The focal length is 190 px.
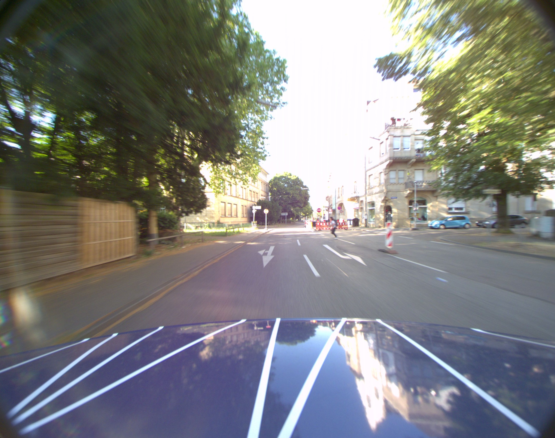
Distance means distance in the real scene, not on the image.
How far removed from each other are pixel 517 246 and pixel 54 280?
16.9 meters

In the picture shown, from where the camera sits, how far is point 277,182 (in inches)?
2272

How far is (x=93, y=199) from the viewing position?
16.6ft

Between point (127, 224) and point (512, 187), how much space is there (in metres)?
20.0

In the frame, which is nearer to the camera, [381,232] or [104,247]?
[104,247]

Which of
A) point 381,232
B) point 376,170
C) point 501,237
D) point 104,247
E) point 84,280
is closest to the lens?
point 84,280

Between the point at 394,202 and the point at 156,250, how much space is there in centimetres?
2570

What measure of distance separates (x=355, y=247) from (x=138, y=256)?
10397mm

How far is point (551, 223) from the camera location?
11357 millimetres

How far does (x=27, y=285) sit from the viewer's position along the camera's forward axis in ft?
12.5

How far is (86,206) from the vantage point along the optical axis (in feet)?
16.1

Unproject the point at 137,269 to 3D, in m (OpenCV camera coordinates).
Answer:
(-4.47, 1.53, 6.18)

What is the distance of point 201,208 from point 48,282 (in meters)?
7.45

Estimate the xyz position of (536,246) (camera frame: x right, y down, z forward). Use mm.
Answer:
(12046, 1197, 9117)

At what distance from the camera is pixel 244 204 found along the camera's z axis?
43.4 metres

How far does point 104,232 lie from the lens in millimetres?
5511

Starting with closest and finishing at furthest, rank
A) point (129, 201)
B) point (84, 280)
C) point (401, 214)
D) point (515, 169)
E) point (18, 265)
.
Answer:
point (18, 265), point (84, 280), point (129, 201), point (515, 169), point (401, 214)

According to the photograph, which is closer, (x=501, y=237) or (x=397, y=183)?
(x=501, y=237)

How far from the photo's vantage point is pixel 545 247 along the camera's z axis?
30.6ft

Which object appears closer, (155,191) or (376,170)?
(155,191)

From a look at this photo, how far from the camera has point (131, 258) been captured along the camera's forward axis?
650 centimetres

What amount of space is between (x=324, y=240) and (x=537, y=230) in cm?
1212

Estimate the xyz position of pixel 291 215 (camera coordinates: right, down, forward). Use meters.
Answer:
(5.24, -2.37, 76.52)
